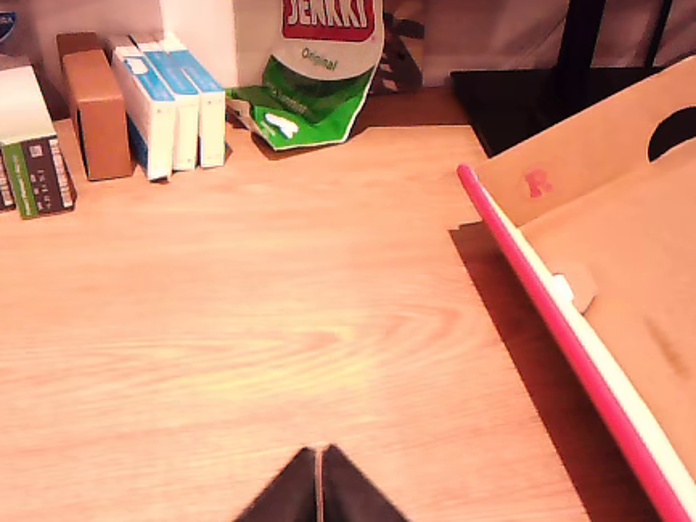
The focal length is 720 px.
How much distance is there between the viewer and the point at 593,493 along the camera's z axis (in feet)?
0.907

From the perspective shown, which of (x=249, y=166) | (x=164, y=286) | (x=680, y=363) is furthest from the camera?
(x=249, y=166)

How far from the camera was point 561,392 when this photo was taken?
32.3 cm

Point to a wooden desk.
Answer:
(172, 363)

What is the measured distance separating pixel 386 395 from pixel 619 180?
0.559ft

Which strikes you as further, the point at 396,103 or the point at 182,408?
the point at 396,103

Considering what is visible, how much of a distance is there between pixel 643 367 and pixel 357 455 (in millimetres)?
120

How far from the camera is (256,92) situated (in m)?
0.576

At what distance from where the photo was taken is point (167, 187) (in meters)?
0.475

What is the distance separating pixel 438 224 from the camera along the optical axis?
1.458 ft

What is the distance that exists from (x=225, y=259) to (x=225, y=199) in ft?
0.232

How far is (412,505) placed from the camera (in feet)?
0.881

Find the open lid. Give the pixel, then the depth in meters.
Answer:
(667,302), 0.314 meters

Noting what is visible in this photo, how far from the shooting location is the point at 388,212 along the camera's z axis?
1.491 ft

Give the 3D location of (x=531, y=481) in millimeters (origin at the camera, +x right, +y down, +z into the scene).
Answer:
(71, 85, 281)

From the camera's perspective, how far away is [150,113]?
463 millimetres

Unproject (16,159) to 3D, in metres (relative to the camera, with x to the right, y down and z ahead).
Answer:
(-0.191, -0.059, 0.415)

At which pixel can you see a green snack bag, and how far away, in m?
[317,74], 0.558 m

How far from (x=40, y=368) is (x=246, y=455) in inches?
4.39

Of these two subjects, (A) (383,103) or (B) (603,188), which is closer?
(B) (603,188)
